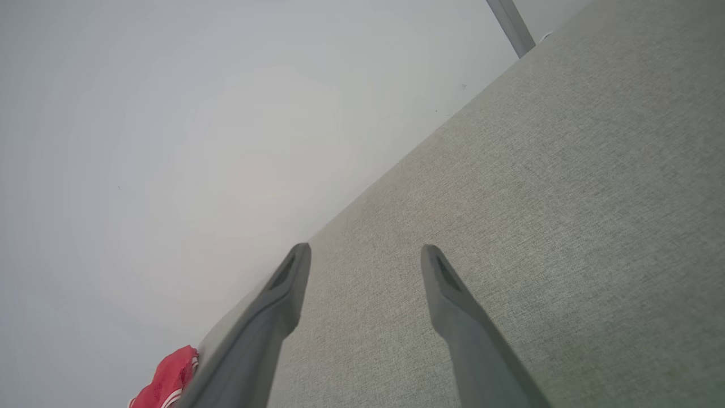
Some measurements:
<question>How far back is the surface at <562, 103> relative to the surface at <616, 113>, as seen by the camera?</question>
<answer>1.7 inches</answer>
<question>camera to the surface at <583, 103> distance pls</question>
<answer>8.5 inches</answer>
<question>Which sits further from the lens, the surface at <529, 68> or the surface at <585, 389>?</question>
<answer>the surface at <529, 68></answer>
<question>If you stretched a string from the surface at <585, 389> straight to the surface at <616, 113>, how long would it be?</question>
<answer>7.0 inches</answer>
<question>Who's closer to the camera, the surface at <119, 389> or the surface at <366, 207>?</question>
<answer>the surface at <366, 207></answer>
